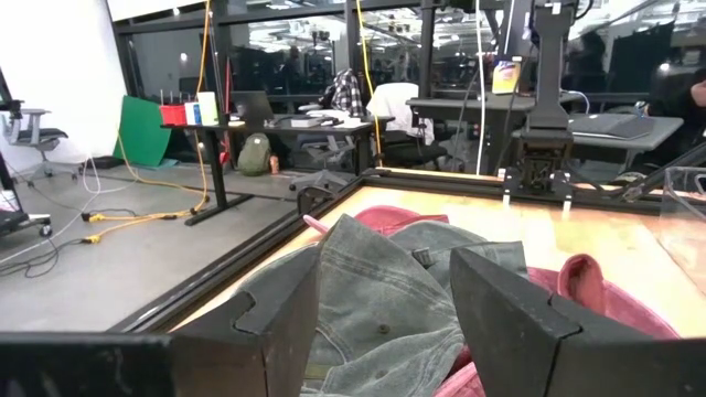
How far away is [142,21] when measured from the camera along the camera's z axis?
10.866 ft

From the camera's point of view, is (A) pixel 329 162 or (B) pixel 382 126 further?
(A) pixel 329 162

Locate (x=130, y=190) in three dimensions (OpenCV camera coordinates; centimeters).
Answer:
(-190.9, -9.9, 299.8)

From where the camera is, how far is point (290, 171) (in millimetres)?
3463

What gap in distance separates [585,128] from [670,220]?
640 mm

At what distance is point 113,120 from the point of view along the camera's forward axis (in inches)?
134.94

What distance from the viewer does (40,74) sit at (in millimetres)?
2797

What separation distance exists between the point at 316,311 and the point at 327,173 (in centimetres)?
297.5

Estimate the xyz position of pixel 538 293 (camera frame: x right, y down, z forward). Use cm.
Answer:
(3.8, 1.9, 7.4)

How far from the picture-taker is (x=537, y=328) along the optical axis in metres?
0.064

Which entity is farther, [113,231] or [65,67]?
[65,67]

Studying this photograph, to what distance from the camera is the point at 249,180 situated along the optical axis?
3225 millimetres

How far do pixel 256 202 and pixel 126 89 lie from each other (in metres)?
2.057

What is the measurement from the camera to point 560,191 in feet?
2.207

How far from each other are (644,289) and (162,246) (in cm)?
217.9

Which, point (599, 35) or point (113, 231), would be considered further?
point (599, 35)

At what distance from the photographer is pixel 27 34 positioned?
2.688m
